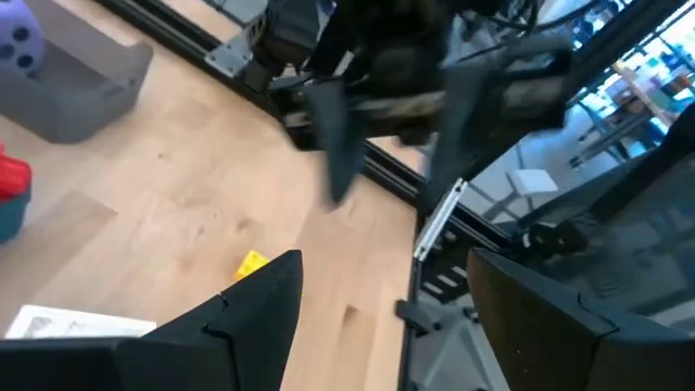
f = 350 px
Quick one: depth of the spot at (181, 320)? 2.5 in
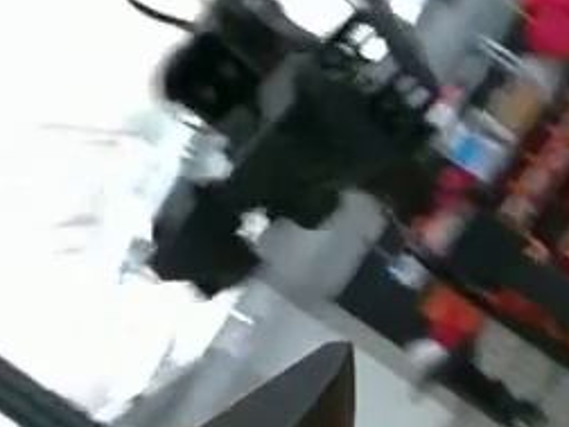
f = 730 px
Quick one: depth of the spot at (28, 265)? 167.4 in
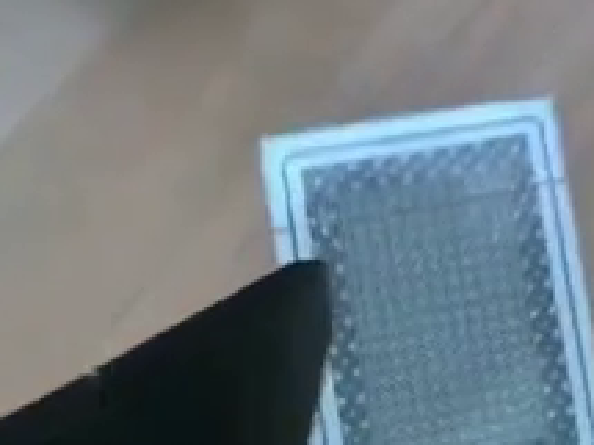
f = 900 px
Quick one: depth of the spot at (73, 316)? 8.9 in
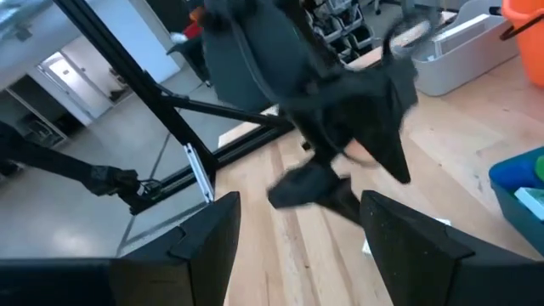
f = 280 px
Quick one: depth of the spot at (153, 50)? 189.4 in
